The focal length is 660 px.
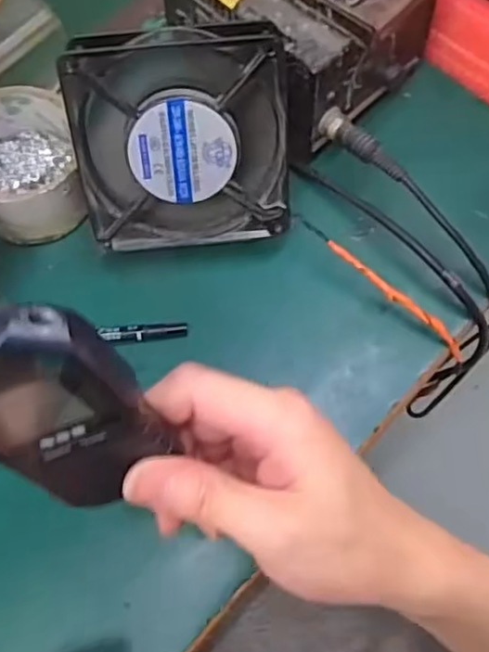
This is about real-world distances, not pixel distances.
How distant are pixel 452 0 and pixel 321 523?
360 mm

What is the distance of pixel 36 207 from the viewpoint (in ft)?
1.305

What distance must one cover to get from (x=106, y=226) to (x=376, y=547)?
24.0 cm

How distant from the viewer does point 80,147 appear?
373 millimetres

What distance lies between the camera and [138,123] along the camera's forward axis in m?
0.361

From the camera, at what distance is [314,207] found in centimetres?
44.3

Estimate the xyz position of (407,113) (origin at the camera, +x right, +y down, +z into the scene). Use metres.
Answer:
(0.116, -0.152, 0.466)

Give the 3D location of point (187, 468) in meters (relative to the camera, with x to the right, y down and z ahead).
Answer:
(-0.022, 0.055, 0.261)

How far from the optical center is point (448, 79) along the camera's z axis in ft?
1.521

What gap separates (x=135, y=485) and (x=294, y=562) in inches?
2.66

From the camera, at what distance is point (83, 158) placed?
376 mm

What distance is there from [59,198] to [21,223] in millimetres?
32

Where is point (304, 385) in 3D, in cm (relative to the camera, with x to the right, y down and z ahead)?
(4.1, 4.0, 46.0)

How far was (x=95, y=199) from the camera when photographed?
390mm

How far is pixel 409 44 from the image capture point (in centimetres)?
45.0

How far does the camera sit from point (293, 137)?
0.441 meters
